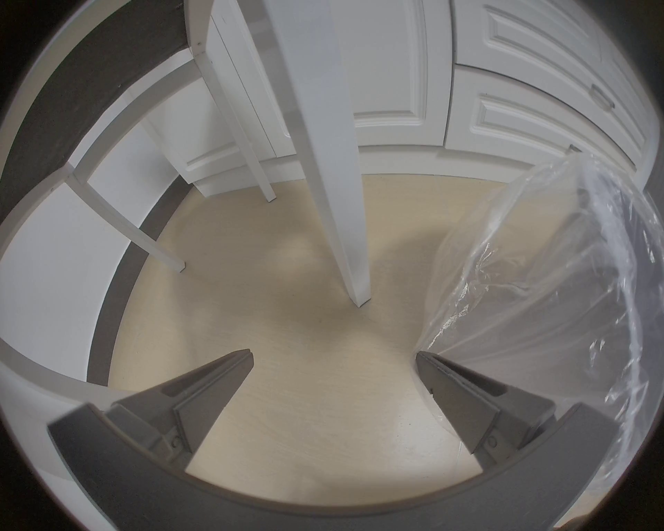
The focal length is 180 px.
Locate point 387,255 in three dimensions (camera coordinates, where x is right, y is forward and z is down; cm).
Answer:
(10.0, 31.1, -2.0)

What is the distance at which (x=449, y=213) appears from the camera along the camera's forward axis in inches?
12.92

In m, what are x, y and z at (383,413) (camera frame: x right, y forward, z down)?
(0.070, 0.195, 0.199)

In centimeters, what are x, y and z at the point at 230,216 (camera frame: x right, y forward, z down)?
(-29.9, 47.8, -14.8)

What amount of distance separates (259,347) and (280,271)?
0.146 m

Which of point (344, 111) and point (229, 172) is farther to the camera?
point (229, 172)

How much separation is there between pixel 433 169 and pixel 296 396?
0.550 meters

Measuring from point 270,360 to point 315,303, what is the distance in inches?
4.75

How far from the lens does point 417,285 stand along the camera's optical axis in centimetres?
27.3

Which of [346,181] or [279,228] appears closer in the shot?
[346,181]

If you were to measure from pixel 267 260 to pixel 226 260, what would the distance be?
122 mm

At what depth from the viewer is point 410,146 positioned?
0.337 metres

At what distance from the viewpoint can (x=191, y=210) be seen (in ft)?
1.907

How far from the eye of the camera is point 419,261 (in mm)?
292

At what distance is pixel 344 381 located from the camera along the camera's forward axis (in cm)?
22.7

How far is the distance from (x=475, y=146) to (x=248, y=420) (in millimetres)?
686

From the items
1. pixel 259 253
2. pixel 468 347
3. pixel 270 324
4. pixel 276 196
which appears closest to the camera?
pixel 468 347

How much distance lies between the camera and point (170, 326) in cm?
33.5

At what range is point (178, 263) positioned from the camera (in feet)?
1.316

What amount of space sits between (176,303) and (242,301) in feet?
0.748

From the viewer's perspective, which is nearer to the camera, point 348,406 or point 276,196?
point 348,406

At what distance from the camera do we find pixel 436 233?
1.023 feet

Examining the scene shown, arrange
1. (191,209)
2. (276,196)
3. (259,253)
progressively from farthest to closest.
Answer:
1. (191,209)
2. (276,196)
3. (259,253)
